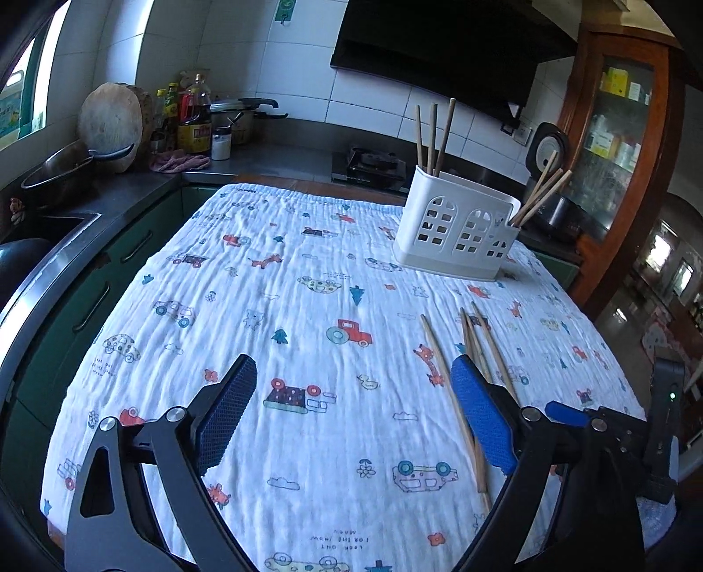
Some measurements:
Estimate how far from the lens the point at column 369, row 509 is. ~0.138 m.
Estimate how far from the lens the point at column 540, row 163 is. ~0.979 m.
Estimate how far from the lens the point at column 366, row 420 is. ~0.198 m.
Estimate how far from the lens the point at column 399, row 480 is. ~0.160 m.
Estimate how far from the lens the point at column 320, row 65 is. ~0.849 m.
Estimate how far from the lens the point at column 375, row 291 is. ~0.332 m.
Give me the depth of the point at column 433, row 193. ~0.333 m.
